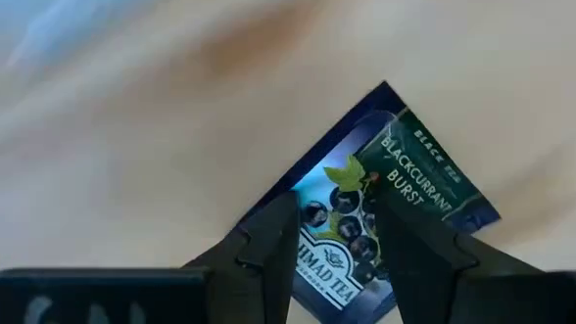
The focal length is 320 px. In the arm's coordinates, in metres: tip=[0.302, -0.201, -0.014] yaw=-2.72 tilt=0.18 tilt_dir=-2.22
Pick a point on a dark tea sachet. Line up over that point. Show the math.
Dark tea sachet: at (390, 207)
Spot straight below the gripper: (342, 206)
Offset right in the image ≈ 0.010 m
Offset up in the image ≈ 0.007 m
Image right, in the arm's axes = (cos(yaw), sin(yaw)) = (cos(-2.72), sin(-2.72)) = (-0.912, -0.409)
Image up, in the arm's axes = (-sin(yaw), cos(yaw)) = (0.409, -0.912)
Move = offset right · image right + offset up · image up = 0.010 · (-0.912, -0.409) + 0.007 · (0.409, -0.912) = (-0.006, -0.010) m
New position = tip + move = (0.302, -0.201) + (-0.006, -0.010) = (0.296, -0.211) m
Length of the move = √((-0.006)² + (-0.010)²) = 0.012 m
Lined up before moving (within 0.02 m)? 0.012 < 0.02, so yes
